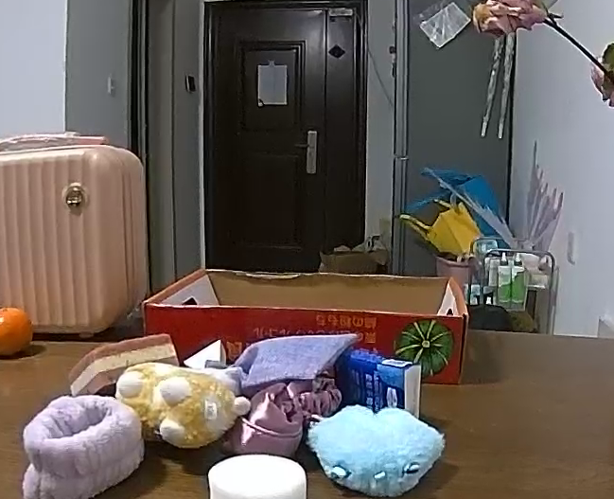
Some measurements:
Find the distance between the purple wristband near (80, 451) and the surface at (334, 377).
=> 0.25 m
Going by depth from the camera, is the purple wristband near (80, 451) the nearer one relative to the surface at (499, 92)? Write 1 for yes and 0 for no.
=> 1
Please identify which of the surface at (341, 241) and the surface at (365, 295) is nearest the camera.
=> the surface at (365, 295)
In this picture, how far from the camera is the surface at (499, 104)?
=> 3.27 m
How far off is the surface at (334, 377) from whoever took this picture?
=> 0.61 m
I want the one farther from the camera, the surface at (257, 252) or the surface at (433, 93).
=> the surface at (257, 252)
